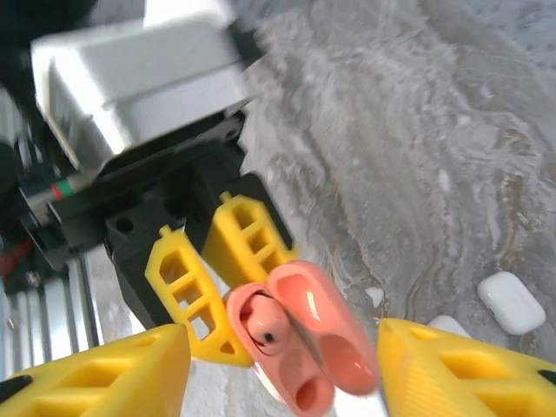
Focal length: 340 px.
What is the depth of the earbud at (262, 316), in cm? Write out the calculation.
Real size ≈ 2.2 cm
Edges: (250, 298), (284, 348)
Apparent size = sqrt((284 - 250)^2 + (348 - 298)^2) = 60 px
Depth = focal length * real size / apparent size = 340 * 2.2 / 60 = 12.5 cm
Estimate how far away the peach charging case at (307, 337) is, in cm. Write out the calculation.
Real size ≈ 3.9 cm
Edges: (261, 367), (350, 311)
Apparent size = sqrt((350 - 261)^2 + (367 - 311)^2) = 105 px
Depth = focal length * real size / apparent size = 340 * 3.9 / 105 = 12.6 cm
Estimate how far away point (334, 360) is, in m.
0.130
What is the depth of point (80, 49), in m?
0.067
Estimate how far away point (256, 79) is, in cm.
54.8
